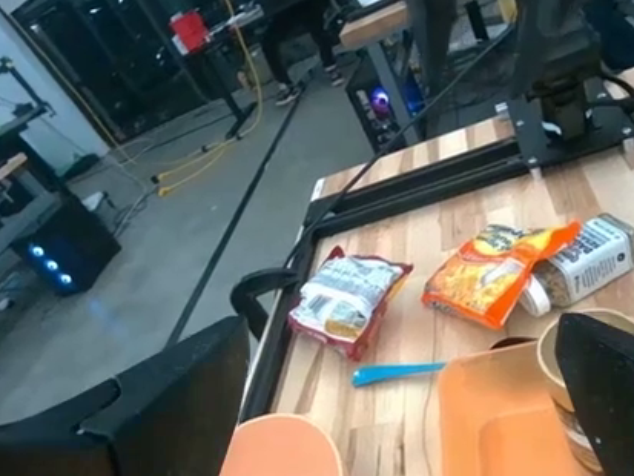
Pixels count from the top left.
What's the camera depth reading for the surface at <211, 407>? 0.09 m
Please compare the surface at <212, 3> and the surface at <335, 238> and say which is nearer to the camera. The surface at <335, 238>
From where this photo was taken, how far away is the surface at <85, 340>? 2.92 m
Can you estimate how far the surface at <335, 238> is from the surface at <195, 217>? 3.01 m
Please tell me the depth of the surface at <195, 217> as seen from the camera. 3.58 m
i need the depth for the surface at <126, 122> 5.14 m
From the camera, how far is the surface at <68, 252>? 3.48 m
